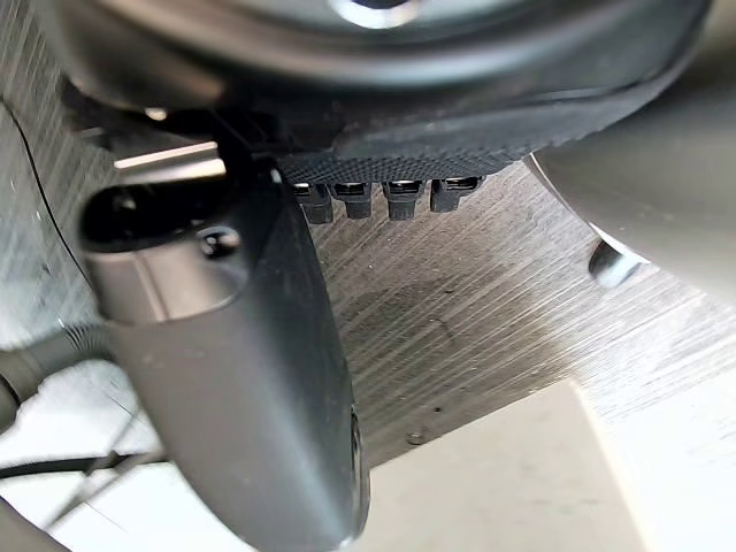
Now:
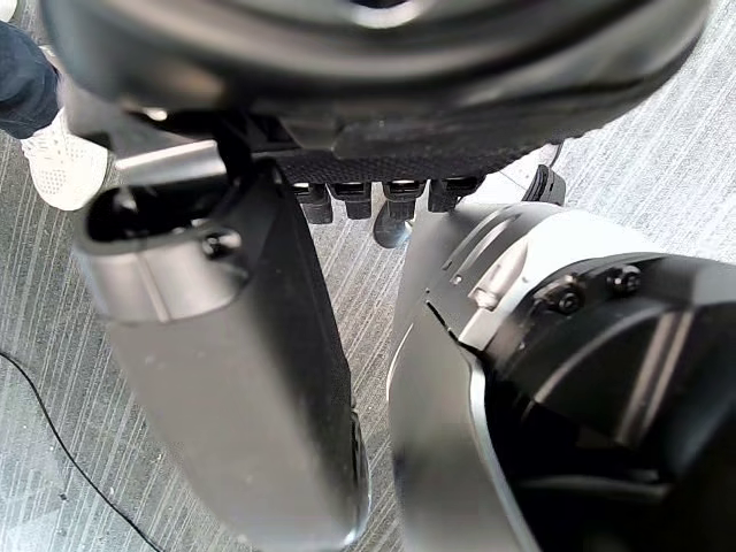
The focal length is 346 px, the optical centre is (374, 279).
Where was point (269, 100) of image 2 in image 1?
on the gripper
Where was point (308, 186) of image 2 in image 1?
on the gripper
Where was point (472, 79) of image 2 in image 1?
on the gripper
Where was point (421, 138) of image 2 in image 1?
on the gripper
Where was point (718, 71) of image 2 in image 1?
out of view
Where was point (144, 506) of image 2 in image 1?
hidden
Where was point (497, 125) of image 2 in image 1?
on the gripper
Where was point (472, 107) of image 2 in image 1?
on the gripper
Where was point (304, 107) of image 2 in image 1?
on the gripper
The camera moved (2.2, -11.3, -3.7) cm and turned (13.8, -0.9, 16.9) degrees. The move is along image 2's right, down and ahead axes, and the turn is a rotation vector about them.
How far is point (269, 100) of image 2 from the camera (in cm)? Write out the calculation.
In image 1: it moves with the camera, so can't triangulate
Depth ≈ 4.8 cm
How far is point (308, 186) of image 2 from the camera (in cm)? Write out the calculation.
In image 1: it moves with the camera, so can't triangulate
Depth ≈ 10.6 cm
